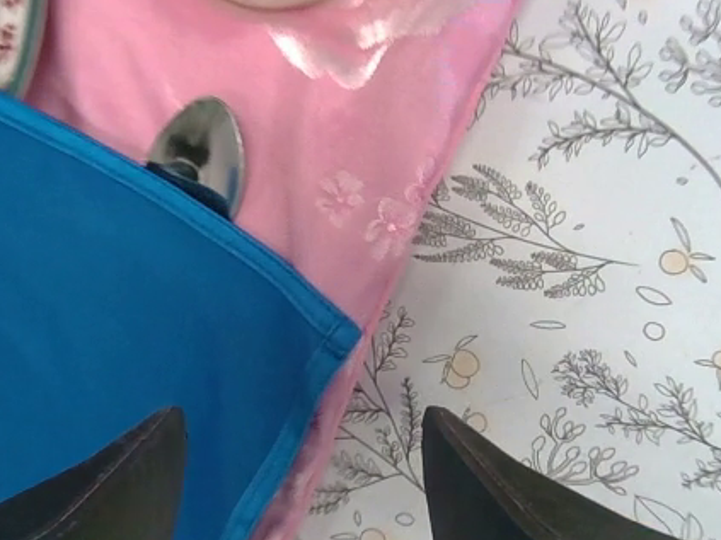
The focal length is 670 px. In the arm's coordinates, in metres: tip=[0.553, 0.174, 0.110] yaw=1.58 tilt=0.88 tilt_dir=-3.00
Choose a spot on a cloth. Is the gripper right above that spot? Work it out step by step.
Cloth: pixel (142, 41)
Where the gripper would land: (333, 398)
Offset right in the image ≈ -0.067 m
Offset up in the image ≈ 0.119 m
Image right, in the arm's axes = (cos(yaw), sin(yaw)) = (cos(1.58), sin(1.58)) = (-0.009, 1.000)
Image up, in the arm's axes = (-sin(yaw), cos(yaw)) = (-1.000, -0.009)
Move = offset right × image right + offset up × image up = -0.067 × (-0.009, 1.000) + 0.119 × (-1.000, -0.009) = (-0.118, -0.068) m
Goal = tip + move = (0.553, 0.174) + (-0.118, -0.068) = (0.435, 0.106) m
Distance to move = √((-0.118)² + (-0.068)²) = 0.136 m
Lined up (within 0.02 m)? 0.136 ≥ 0.02, so no
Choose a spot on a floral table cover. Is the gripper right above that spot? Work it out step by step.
Floral table cover: pixel (622, 300)
Where the gripper would land: (333, 398)
Offset right in the image ≈ 0.091 m
Offset up in the image ≈ 0.031 m
Image right, in the arm's axes = (cos(yaw), sin(yaw)) = (cos(1.58), sin(1.58)) = (-0.009, 1.000)
Image up, in the arm's axes = (-sin(yaw), cos(yaw)) = (-1.000, -0.009)
Move = offset right × image right + offset up × image up = 0.091 × (-0.009, 1.000) + 0.031 × (-1.000, -0.009) = (-0.032, 0.091) m
Goal = tip + move = (0.553, 0.174) + (-0.032, 0.091) = (0.521, 0.265) m
Distance to move = √((-0.032)² + 0.091²) = 0.096 m
Lined up (within 0.02 m)? 0.096 ≥ 0.02, so no
